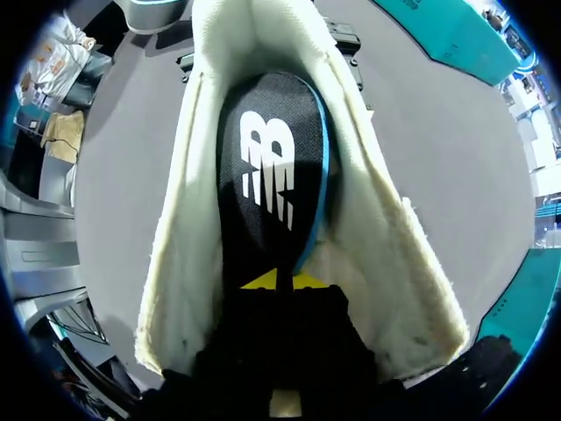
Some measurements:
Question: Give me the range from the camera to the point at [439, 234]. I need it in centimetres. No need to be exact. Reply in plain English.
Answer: In this image, the depth of the point at [439, 234] is roughly 13 cm.

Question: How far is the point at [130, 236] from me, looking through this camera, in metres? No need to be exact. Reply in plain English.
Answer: The distance from the camera to the point at [130, 236] is 0.14 m.

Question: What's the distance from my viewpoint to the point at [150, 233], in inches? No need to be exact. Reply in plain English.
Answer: The depth of the point at [150, 233] is 6 in.

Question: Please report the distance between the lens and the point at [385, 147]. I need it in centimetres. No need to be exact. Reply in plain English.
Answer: From the lens, the point at [385, 147] is about 14 cm away.

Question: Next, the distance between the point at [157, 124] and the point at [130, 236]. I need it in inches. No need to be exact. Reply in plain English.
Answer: The distance from the point at [157, 124] to the point at [130, 236] is 5 in.

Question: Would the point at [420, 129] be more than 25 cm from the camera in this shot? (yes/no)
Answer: No.

